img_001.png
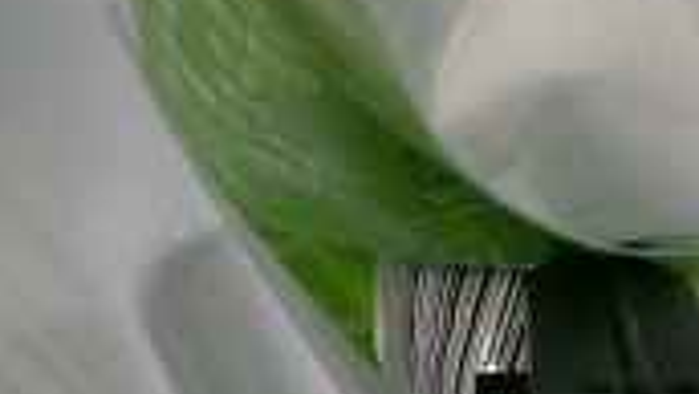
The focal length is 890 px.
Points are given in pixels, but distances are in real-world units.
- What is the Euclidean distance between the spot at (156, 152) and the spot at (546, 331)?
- About 6.2 inches
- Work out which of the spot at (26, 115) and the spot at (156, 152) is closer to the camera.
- The spot at (26, 115)
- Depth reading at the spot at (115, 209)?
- About 8.8 inches
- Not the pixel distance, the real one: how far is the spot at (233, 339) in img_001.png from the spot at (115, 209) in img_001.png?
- About 1.9 inches
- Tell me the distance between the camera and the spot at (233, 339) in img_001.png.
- About 7.7 inches
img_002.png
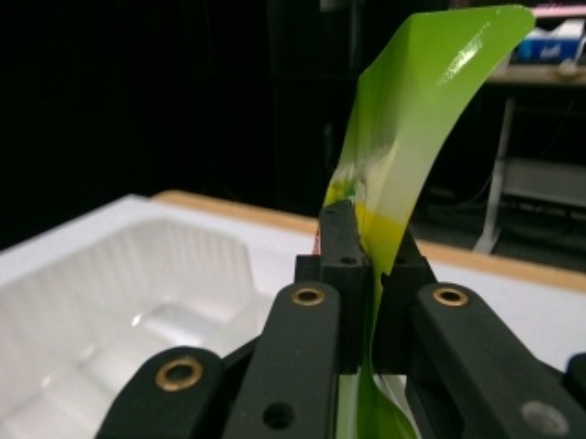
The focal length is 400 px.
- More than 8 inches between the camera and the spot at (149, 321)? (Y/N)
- Y
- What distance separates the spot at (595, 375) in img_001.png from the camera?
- About 3.1 inches
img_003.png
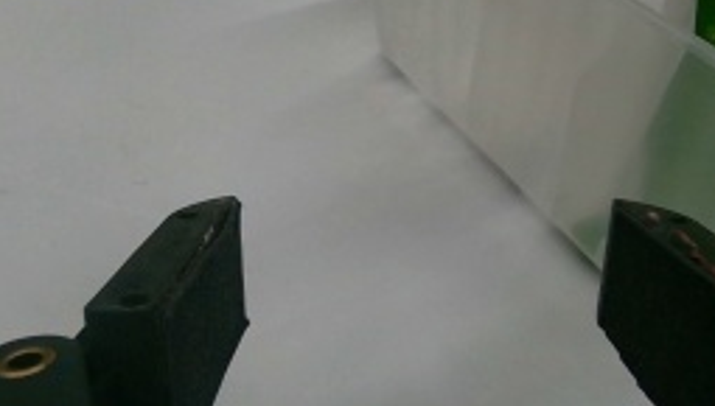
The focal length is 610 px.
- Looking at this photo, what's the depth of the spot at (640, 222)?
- About 3.6 inches
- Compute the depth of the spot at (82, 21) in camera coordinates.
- About 12.9 inches
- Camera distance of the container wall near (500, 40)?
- About 7.7 inches
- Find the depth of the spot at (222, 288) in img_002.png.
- About 14.6 inches
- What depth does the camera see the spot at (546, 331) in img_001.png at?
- About 3.5 inches
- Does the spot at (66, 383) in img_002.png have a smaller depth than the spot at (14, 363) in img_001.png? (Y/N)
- N
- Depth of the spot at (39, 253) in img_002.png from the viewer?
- About 21.6 inches
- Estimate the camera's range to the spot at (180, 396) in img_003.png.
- About 2.9 inches
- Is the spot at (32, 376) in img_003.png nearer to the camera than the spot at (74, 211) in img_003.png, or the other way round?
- The spot at (32, 376) in img_003.png
